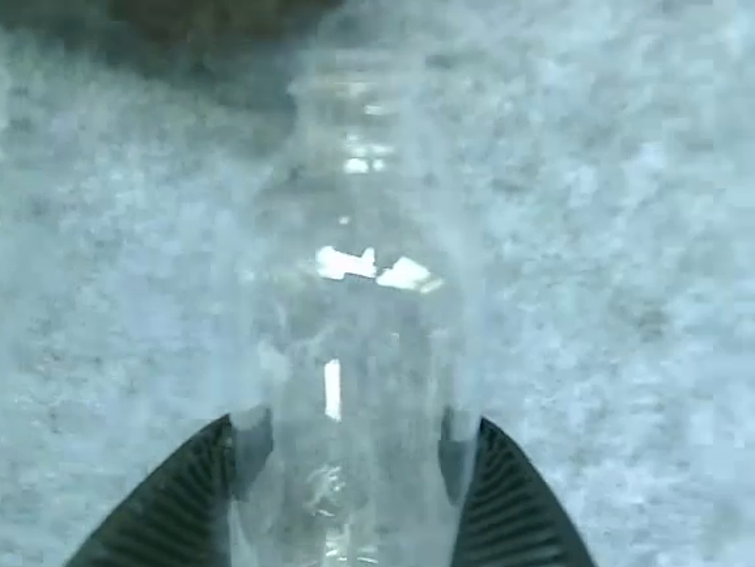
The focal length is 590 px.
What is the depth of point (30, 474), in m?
0.134
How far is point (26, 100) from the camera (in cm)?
10.1
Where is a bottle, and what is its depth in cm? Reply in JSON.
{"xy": [369, 219], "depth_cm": 10.7}
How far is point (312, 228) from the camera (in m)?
0.108
